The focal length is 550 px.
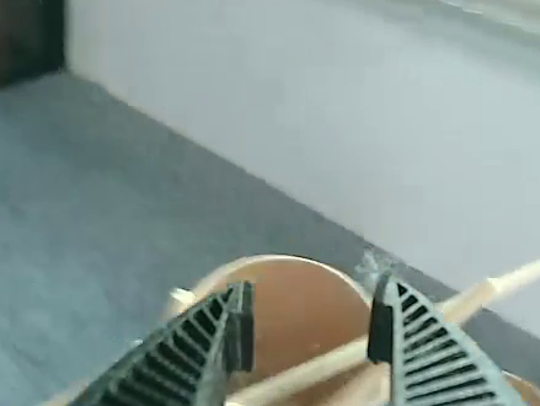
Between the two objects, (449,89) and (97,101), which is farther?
(97,101)

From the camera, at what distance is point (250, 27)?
0.566 meters

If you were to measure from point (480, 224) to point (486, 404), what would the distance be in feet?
1.447

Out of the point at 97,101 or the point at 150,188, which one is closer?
the point at 150,188

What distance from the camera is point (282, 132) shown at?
59.3 cm

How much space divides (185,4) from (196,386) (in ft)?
1.883

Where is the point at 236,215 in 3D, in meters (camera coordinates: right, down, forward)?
(-0.033, 0.013, 0.558)

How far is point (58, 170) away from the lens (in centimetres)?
57.4

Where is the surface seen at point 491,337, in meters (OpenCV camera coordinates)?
(0.192, 0.117, 0.477)

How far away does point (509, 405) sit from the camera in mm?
85

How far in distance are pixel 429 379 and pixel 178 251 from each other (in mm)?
424

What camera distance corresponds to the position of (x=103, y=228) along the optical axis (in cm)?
51.2

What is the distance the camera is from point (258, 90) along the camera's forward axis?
59.1 cm

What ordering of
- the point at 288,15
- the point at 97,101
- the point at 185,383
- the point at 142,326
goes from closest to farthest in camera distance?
1. the point at 185,383
2. the point at 142,326
3. the point at 288,15
4. the point at 97,101

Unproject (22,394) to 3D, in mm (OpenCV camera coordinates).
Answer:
(-157, 122, 368)

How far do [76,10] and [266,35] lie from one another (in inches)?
11.87

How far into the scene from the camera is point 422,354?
0.098m

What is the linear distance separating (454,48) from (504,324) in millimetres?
248

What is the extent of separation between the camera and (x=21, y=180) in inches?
21.67

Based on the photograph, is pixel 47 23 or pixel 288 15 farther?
pixel 47 23

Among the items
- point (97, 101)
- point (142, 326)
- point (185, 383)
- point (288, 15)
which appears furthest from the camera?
point (97, 101)

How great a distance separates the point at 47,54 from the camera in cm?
75.2

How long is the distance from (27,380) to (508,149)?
15.73 inches
